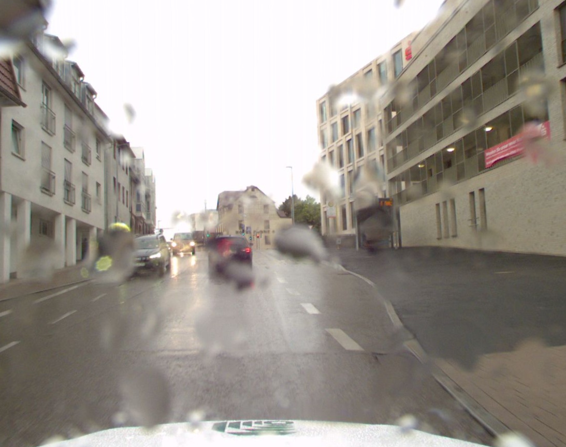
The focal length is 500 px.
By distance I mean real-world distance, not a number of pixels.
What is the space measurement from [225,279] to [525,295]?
8850 millimetres

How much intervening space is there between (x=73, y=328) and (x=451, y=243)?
25.5 metres

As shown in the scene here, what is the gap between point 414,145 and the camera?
3536 centimetres

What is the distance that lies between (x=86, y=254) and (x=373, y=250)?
62.5ft

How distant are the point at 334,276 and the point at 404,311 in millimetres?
7863

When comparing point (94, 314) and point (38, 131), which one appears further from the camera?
point (38, 131)

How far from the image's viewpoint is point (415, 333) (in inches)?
299

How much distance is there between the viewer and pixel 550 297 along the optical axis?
10.0 metres

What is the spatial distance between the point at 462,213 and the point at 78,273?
66.7 feet

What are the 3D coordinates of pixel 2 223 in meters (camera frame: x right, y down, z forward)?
(-9.98, 0.00, 17.04)

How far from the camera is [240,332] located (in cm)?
757

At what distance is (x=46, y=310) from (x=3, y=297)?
164 inches

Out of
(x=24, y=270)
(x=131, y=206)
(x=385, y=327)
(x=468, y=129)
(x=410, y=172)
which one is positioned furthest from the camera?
(x=131, y=206)

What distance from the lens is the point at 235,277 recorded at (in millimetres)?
16566

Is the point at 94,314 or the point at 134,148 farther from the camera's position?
the point at 134,148

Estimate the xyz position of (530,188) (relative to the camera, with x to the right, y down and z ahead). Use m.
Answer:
(10.52, -1.47, 22.56)

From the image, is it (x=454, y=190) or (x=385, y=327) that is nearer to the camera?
(x=385, y=327)

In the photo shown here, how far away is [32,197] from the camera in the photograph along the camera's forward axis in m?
19.7

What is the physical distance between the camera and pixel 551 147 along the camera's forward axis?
21113 mm

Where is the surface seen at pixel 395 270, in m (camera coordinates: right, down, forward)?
(4.05, 1.72, 18.76)

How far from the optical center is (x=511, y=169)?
2388cm

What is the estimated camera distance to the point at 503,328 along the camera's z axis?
7621 mm

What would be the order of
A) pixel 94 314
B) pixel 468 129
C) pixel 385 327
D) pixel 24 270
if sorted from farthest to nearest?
pixel 468 129 → pixel 24 270 → pixel 94 314 → pixel 385 327
